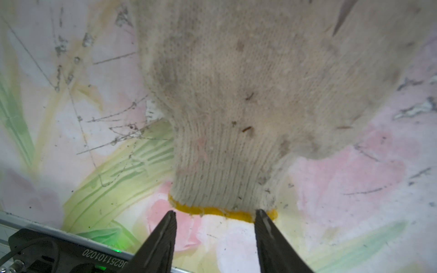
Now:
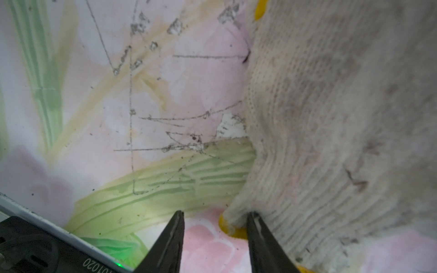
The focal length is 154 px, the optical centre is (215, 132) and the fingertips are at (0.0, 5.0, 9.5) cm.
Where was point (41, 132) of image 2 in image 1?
[20, 154]
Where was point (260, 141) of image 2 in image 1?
[171, 117]
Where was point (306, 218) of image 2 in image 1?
[229, 172]
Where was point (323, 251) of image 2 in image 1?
[250, 195]
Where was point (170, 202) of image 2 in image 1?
[131, 186]
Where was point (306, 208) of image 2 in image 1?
[223, 163]
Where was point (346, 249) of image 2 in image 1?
[268, 188]
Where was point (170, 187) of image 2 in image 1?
[127, 173]
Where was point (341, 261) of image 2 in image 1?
[269, 198]
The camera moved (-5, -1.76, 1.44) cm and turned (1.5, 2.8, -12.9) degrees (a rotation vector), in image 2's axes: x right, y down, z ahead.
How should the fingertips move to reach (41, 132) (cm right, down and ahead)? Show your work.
Match in image 1: (20, 154)
Lens distortion: small
Without the rotation = (20, 154) rotated by (-1.5, -2.8, 12.9) degrees = (-1, 112)
Shift in x = -1 - 41 = -42 px
Pixels from centre = -1 - 215 = -216 px
Depth = (focal length * move right - pixels from centre * move ahead) / shift = (154 * (-5) - (-216) * 1.44) / (-42) = (-770 - (-311.04)) / (-42) = -458.96 / (-42) = 10.9 cm
Right of the camera = (x - centre x) * depth / focal length = (41 - 215) * 10.9 / 154 = -12.3 cm
Down from the camera = (y - centre y) * depth / focal length = (132 - 132) * 10.9 / 154 = 0.0 cm
From the fingertips = (right, down, depth) - fingertips = (-12.3, 0.0, 10.9) - (0.0, 5.0, 9.5) = (-12.3, -5.0, 1.4) cm
Between the fingers? no
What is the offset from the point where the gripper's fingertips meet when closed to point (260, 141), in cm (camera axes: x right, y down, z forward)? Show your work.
Match in image 1: (171, 117)
Lens distortion: small
Without the rotation = (171, 117) rotated by (-1.5, -2.8, 12.9) degrees = (167, 110)
Shift in x = 167 - 260 = -93 px
Pixels from centre = 167 - 215 = -48 px
Depth = (focal length * move right - pixels from centre * move ahead) / shift = (154 * (-5) - (-48) * 1.44) / (-93) = (-770 - (-69.12)) / (-93) = -700.88 / (-93) = 7.5 cm
Right of the camera = (x - centre x) * depth / focal length = (260 - 215) * 7.5 / 154 = 2.2 cm
Down from the camera = (y - centre y) * depth / focal length = (141 - 132) * 7.5 / 154 = 0.4 cm
From the fingertips = (right, down, depth) - fingertips = (2.2, 0.4, 7.5) - (0.0, 5.0, 9.5) = (2.2, -4.6, -2.0) cm
Between the fingers? no
